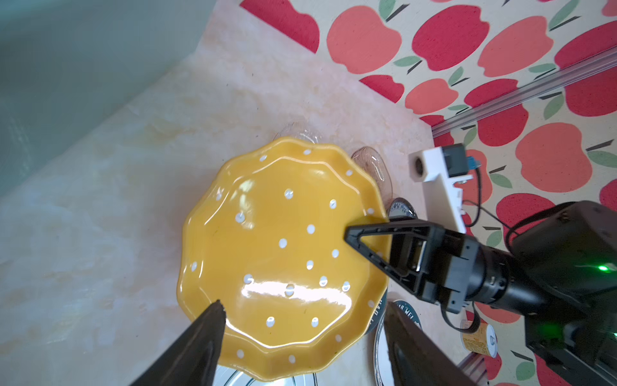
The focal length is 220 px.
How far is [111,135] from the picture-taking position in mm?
236

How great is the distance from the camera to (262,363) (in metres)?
0.186

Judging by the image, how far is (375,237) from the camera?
0.756 ft

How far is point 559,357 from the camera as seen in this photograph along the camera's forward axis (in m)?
0.196

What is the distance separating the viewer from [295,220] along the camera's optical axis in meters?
0.206

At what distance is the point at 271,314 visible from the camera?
0.197 meters

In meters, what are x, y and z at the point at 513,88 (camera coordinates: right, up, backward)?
(0.657, 0.294, -0.673)

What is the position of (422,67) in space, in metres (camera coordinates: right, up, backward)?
(0.315, 0.303, -0.572)

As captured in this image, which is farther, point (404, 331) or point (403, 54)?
point (403, 54)

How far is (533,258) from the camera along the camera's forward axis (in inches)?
7.47

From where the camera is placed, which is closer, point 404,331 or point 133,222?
point 404,331

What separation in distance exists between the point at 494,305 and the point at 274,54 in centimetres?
47.2

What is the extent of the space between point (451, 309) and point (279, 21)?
1.670ft

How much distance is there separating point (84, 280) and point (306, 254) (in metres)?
0.211

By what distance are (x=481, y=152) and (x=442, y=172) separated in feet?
2.355

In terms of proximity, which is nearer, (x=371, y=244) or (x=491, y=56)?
(x=371, y=244)

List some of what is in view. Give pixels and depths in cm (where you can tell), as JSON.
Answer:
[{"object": "yellow white-dotted plate", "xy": [284, 247], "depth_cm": 20.2}, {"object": "grey-blue plate", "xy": [400, 209], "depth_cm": 55.8}, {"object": "clear glass plate", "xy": [300, 133]}, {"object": "amber plate", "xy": [370, 164]}]

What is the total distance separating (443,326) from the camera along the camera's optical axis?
582 millimetres
